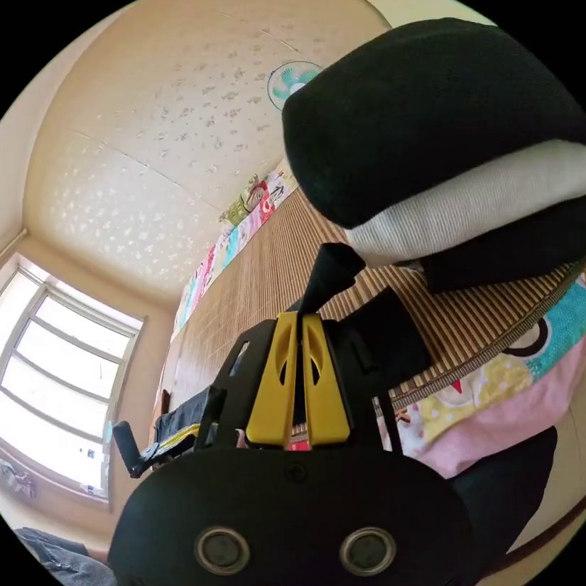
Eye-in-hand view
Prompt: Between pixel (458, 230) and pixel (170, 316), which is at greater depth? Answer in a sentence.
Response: Pixel (170, 316) sits farther back.

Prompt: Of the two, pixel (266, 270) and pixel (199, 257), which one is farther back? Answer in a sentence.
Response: Pixel (199, 257), it's more distant.

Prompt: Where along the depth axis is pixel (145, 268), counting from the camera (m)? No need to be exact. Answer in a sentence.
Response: It's about 1.6 m away.

